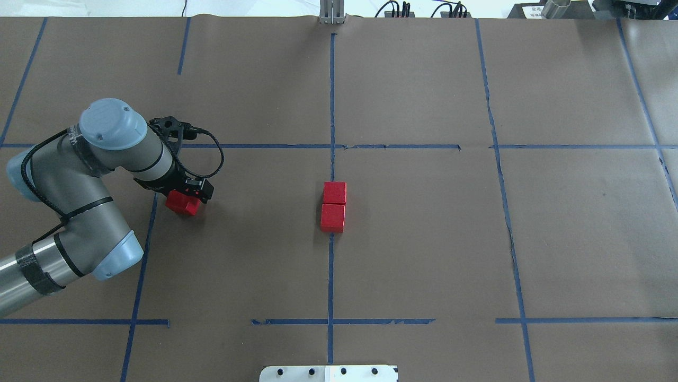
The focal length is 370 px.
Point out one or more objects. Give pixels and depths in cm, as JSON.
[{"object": "aluminium frame post", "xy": [331, 11], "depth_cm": 99.2}, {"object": "metal cup", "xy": [553, 9], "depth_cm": 107.6}]
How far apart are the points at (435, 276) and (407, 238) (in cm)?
9.8
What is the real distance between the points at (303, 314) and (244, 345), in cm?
12.9
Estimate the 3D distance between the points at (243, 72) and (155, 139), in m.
0.434
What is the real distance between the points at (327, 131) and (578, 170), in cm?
60.8
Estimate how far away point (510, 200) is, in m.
0.854
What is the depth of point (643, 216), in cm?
84.4
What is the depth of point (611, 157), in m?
0.891
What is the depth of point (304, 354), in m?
0.735
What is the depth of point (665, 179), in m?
0.870
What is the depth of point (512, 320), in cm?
76.0
